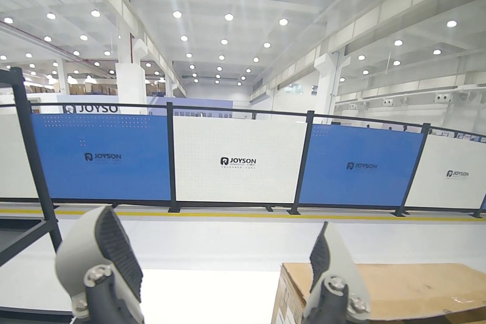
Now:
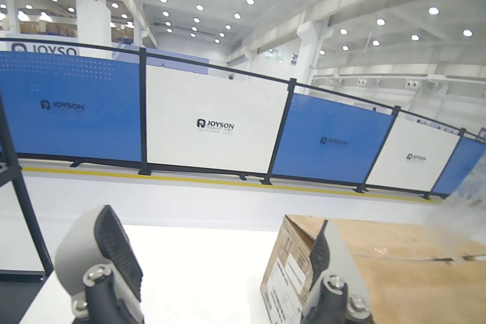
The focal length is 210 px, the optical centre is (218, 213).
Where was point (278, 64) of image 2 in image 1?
[299, 96]
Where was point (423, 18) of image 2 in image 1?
[442, 33]
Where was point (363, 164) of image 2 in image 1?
[398, 186]
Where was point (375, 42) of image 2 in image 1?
[395, 63]
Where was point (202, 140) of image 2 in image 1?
[227, 176]
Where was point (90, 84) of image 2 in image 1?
[126, 136]
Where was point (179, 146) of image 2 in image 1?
[205, 182]
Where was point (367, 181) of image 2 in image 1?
[405, 203]
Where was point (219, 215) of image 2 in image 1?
[246, 249]
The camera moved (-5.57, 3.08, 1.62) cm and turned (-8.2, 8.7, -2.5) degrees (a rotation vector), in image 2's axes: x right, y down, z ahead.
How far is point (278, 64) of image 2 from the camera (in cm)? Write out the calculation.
Match in image 1: (299, 96)
Lens distortion: small
Without the rotation = (299, 96) rotated by (8.2, -8.7, 2.5) degrees = (276, 63)
Shift in x = 276 - 278 = -2 px, too small to triangulate
Depth: about 547.7 cm
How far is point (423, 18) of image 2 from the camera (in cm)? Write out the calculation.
Match in image 1: (442, 33)
Lens distortion: too large to triangulate
Depth: about 343.2 cm
